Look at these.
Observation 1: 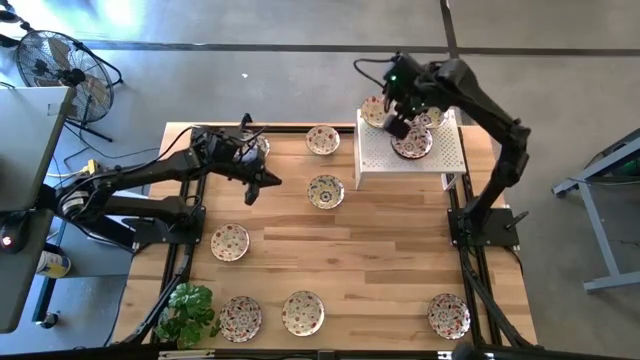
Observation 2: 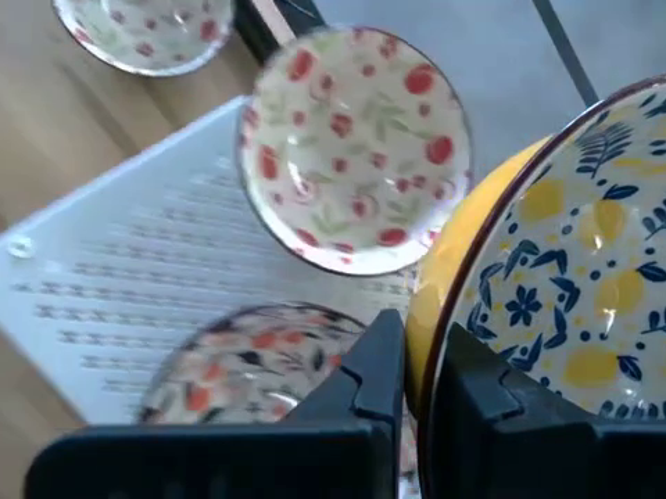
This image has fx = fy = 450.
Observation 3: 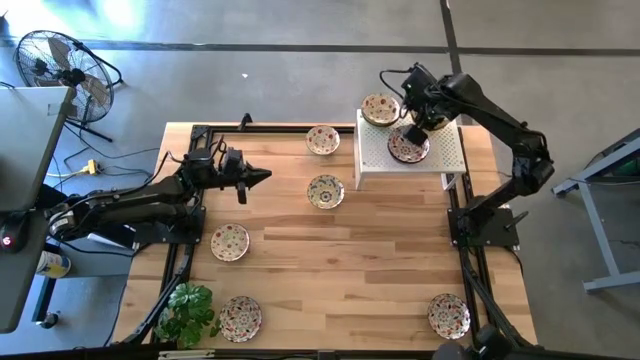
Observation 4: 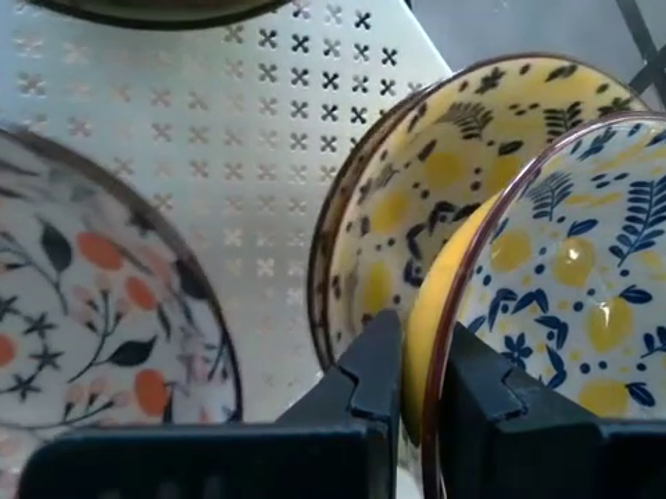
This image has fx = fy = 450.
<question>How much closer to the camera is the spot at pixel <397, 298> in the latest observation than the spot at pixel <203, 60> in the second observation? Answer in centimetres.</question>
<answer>21.7</answer>
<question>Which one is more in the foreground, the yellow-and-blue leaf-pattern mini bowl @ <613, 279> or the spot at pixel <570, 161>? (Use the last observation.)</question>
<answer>spot at pixel <570, 161></answer>
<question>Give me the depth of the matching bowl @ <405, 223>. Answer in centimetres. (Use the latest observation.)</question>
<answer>13.6</answer>
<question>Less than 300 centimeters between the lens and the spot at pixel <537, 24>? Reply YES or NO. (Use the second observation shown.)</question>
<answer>YES.</answer>
